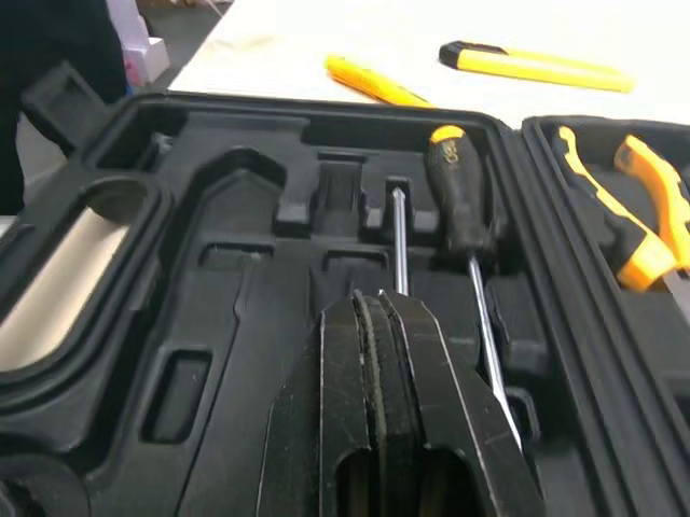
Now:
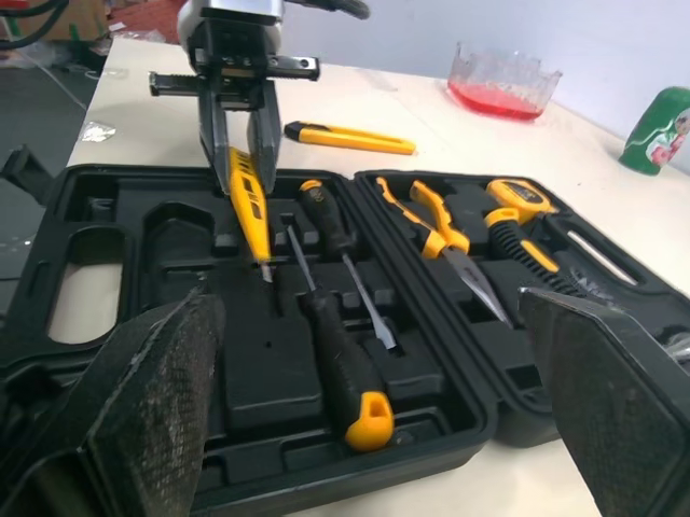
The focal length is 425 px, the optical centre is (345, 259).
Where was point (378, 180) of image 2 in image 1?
[563, 132]
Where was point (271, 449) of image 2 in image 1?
out of view
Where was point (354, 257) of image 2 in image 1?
[487, 269]
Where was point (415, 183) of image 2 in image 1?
[629, 140]
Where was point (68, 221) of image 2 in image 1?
[99, 167]
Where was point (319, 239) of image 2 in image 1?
[437, 226]
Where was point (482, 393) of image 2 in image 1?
out of view
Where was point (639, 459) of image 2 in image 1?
on the gripper
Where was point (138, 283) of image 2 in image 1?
[139, 271]
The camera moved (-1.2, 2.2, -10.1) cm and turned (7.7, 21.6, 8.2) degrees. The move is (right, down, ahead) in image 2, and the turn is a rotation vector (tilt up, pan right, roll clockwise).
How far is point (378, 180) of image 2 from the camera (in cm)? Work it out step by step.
Same point in image 1: (563, 132)
Lens distortion: small
Corrected for the turn = (563, 132) rotated by (-7.7, -21.6, -8.2) degrees = (370, 187)
Shift in x = 370 - 378 = -8 px, too small to triangulate
Estimated depth ~ 33.3 cm
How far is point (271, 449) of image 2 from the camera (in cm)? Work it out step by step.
Same point in image 1: out of view, so can't triangulate
Estimated depth ~ 16.6 cm
